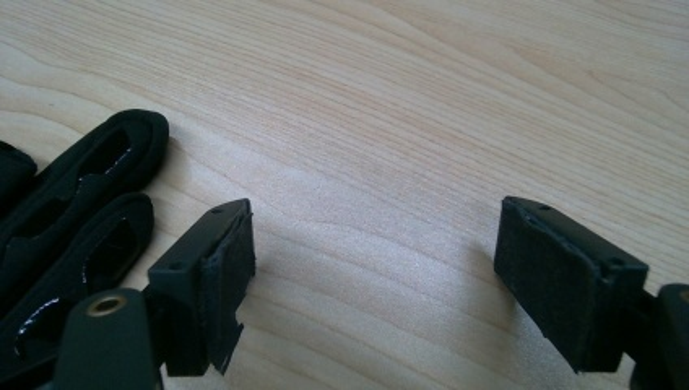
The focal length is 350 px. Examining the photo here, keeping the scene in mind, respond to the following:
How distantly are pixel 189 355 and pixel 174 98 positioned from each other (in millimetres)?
107

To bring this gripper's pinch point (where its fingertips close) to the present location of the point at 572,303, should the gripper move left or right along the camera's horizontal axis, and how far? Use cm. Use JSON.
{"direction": "right", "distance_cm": 3.3}

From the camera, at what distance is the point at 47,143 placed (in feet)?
0.421

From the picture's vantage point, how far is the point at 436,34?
0.528 ft

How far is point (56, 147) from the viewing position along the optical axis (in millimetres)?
127

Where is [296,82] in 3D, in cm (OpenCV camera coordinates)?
(-1.9, -4.7, 14.5)

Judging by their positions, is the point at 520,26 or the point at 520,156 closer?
the point at 520,156

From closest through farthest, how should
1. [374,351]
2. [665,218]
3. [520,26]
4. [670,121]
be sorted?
1. [374,351]
2. [665,218]
3. [670,121]
4. [520,26]

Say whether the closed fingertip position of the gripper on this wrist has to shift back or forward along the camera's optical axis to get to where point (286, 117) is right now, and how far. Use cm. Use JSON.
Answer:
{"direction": "forward", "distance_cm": 2.3}

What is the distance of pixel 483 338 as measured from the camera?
0.098 metres

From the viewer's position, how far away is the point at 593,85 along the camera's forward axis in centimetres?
14.7

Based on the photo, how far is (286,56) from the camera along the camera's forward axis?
153 millimetres

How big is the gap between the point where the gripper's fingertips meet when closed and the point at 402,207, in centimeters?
1.3

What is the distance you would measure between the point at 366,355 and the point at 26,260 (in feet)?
0.322

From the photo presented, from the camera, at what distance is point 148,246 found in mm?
108

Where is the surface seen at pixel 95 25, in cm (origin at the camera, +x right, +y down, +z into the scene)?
(-11.4, -7.9, 16.1)

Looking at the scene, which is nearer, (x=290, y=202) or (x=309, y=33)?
(x=290, y=202)

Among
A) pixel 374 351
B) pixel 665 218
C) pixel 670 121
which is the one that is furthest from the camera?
pixel 670 121

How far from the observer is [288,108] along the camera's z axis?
13.8 centimetres

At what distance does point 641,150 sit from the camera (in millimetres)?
131

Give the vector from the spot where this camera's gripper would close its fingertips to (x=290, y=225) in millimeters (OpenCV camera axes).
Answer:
(-26, 1, 1)

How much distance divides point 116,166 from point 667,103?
0.687 ft

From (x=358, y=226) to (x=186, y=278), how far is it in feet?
0.198

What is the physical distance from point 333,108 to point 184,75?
65 millimetres

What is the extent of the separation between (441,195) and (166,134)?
98mm

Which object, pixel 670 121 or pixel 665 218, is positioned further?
pixel 670 121

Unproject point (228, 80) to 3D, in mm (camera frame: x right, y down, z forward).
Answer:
(-47, -48, 145)
